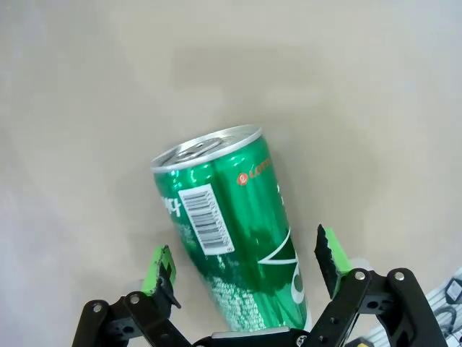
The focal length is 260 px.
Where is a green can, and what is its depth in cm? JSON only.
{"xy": [231, 238], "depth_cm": 10.5}
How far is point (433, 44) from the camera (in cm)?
12.0
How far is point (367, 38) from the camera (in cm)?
12.2
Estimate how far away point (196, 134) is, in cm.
13.9
